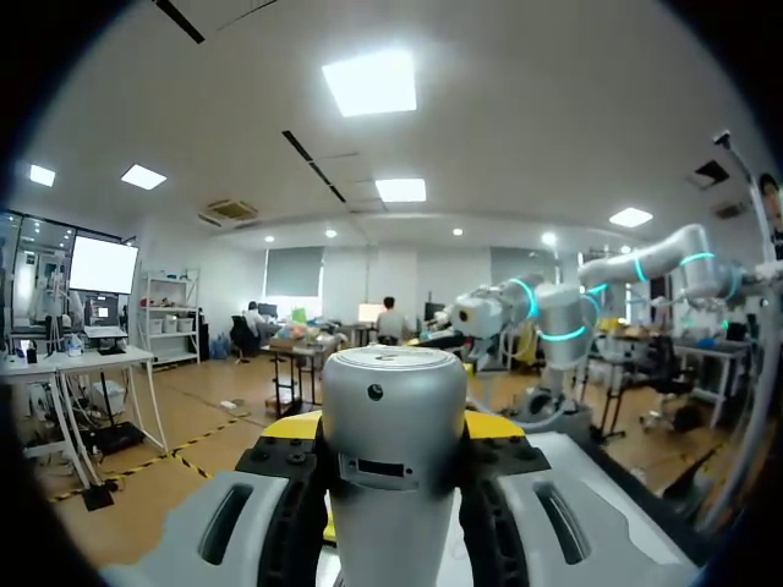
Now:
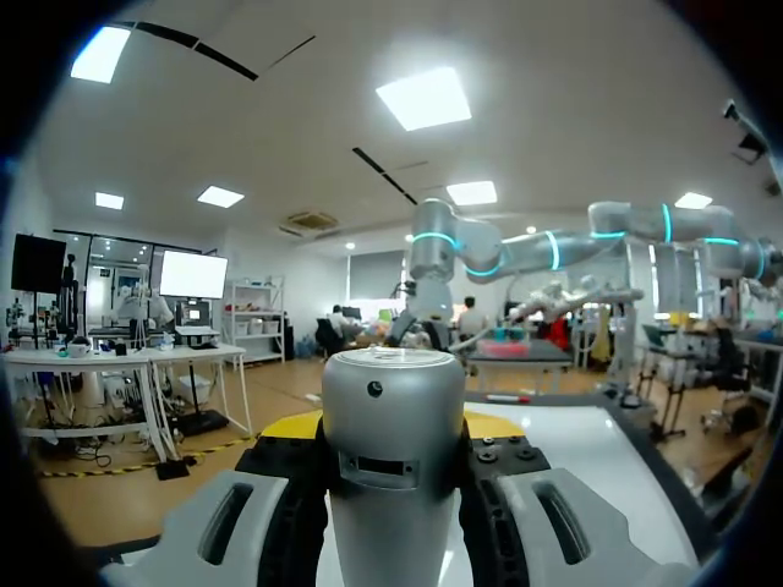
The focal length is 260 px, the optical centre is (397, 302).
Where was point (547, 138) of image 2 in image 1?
[491, 140]
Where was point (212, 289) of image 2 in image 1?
[121, 283]
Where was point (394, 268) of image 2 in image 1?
[313, 264]
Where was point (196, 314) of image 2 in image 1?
[104, 312]
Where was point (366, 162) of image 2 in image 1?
[295, 147]
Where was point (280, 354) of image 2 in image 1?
[196, 354]
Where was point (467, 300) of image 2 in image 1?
[387, 300]
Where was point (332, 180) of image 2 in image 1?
[256, 165]
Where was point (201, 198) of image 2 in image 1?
[124, 178]
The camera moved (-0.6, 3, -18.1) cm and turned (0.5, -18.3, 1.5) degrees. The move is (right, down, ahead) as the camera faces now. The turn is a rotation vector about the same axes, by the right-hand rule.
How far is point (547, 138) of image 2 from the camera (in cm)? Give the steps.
Match in image 1: (491, 140)
Lens distortion: too large to triangulate
Estimated depth ≈ 180.4 cm
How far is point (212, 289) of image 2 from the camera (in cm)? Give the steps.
Match in image 1: (121, 283)
Lens distortion: too large to triangulate
Estimated depth ≈ 178.0 cm
